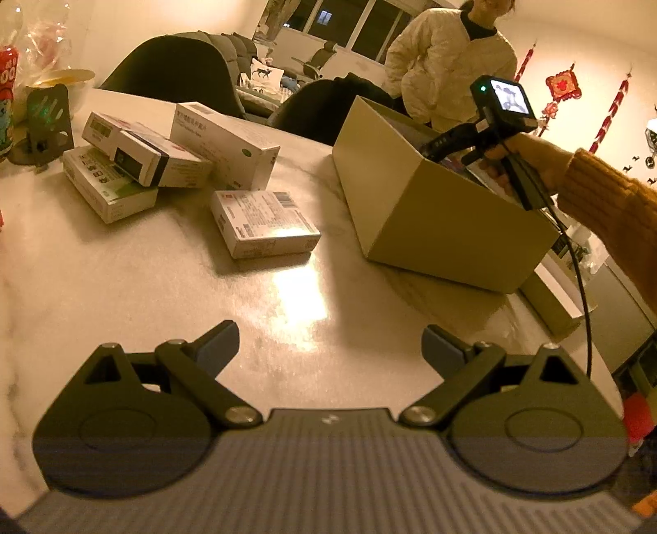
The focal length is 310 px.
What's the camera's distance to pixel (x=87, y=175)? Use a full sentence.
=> The depth of pixel (x=87, y=175) is 189 mm.
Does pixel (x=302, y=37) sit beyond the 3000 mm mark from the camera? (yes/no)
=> yes
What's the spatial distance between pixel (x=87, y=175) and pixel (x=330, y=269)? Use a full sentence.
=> The straight-line distance between pixel (x=87, y=175) and pixel (x=330, y=269) is 230 mm.
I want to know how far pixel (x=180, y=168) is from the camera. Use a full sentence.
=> In camera coordinates, pixel (x=180, y=168) has a depth of 229 mm.
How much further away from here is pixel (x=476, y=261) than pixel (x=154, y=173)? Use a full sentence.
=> Pixel (x=476, y=261) is more remote from the camera than pixel (x=154, y=173) by 112 mm.
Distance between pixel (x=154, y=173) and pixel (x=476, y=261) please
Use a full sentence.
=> distance from pixel (x=154, y=173) to pixel (x=476, y=261) is roughly 327 mm
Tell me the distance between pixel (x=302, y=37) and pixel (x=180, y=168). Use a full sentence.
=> From pixel (x=302, y=37) to pixel (x=180, y=168) it is 4603 mm.
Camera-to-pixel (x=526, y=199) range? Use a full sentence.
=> As far as I can tell, pixel (x=526, y=199) is 305 mm from the camera.
